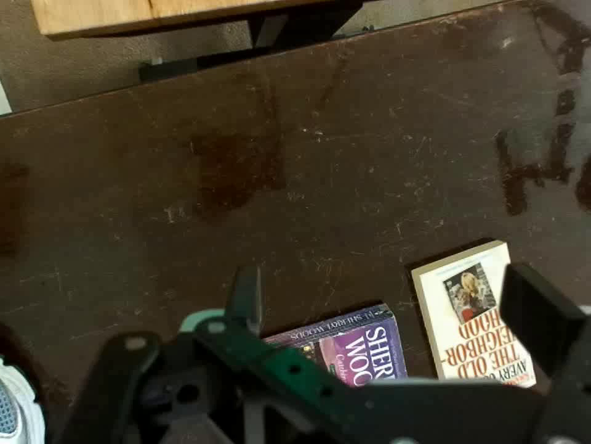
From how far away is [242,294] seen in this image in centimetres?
13.7

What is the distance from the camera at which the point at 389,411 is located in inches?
3.11

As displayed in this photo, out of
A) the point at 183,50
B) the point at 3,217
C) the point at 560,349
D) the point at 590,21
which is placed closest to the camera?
the point at 560,349

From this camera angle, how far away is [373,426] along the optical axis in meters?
0.073

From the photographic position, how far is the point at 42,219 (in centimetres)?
42.2

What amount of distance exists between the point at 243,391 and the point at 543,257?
0.498m

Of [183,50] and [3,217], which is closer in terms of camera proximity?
[3,217]

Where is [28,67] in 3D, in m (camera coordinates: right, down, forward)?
(-0.649, -0.374, 1.105)

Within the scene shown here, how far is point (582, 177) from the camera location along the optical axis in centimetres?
49.5

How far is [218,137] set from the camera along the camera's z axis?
432 millimetres

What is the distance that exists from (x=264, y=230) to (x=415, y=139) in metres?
0.180

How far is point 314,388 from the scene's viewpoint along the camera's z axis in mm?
86

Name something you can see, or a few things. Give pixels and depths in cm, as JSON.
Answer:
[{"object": "book", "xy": [357, 354], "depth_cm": 46.2}]

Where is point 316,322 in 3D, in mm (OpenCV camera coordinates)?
(22, 106, 475)

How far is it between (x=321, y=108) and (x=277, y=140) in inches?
2.11

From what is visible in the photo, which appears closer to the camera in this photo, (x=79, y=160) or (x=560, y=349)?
(x=560, y=349)

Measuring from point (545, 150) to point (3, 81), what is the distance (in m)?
1.183

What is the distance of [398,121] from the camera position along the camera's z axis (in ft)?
1.491
